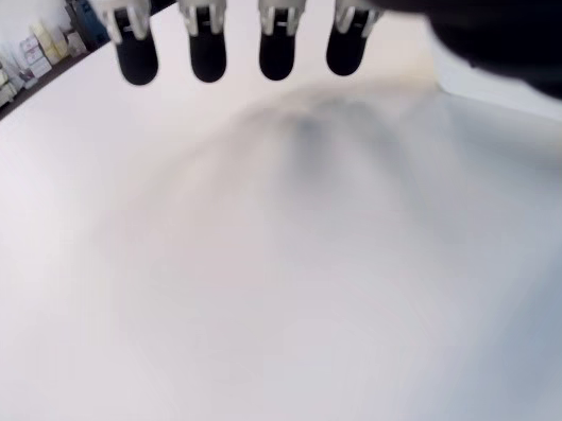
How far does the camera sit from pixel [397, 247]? The camera is 0.093 m from pixel [397, 247].
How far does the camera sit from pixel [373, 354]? The camera is 0.076 m from pixel [373, 354].
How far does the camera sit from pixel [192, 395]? The camera is 0.083 m from pixel [192, 395].
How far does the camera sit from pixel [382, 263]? The camera is 0.092 m from pixel [382, 263].
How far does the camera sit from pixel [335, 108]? The camera is 0.148 m from pixel [335, 108].
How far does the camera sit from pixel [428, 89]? The camera is 0.136 m from pixel [428, 89].
